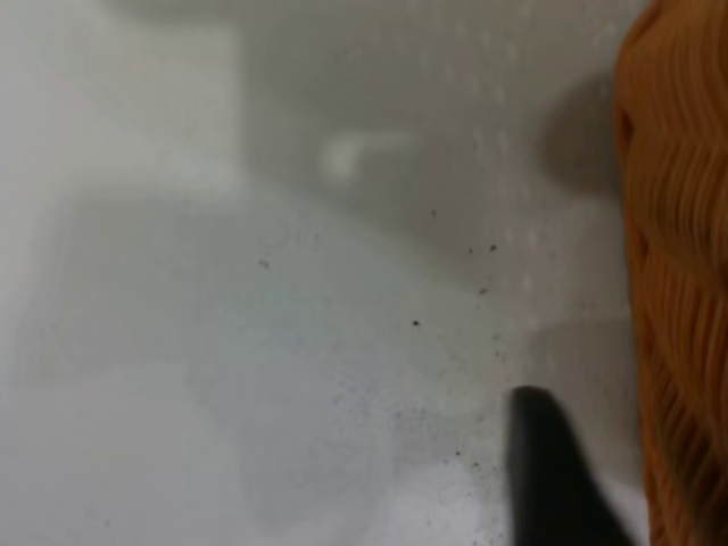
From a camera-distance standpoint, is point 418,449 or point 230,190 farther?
point 418,449

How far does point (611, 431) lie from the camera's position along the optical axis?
181mm

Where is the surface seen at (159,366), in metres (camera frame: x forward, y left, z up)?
(0.158, 0.048, -0.019)

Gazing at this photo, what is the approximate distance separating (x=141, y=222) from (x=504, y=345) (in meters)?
0.09

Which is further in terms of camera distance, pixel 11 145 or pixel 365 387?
pixel 365 387

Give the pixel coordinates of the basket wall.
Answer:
[683, 284]

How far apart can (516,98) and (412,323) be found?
56mm

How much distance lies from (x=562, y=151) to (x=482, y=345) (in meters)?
0.05

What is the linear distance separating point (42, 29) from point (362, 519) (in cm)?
13.2

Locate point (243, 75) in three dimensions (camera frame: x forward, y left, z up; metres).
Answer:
(0.142, 0.026, 0.042)

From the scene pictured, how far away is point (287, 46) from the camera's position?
14.2 centimetres

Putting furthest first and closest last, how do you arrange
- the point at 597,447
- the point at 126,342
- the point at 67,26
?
the point at 597,447, the point at 126,342, the point at 67,26

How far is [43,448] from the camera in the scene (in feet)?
0.52

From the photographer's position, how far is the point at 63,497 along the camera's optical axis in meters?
0.16

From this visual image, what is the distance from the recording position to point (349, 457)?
17.3 centimetres

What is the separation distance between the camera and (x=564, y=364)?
173 millimetres

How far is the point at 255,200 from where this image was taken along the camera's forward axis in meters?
0.15

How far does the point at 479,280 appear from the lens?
0.16m
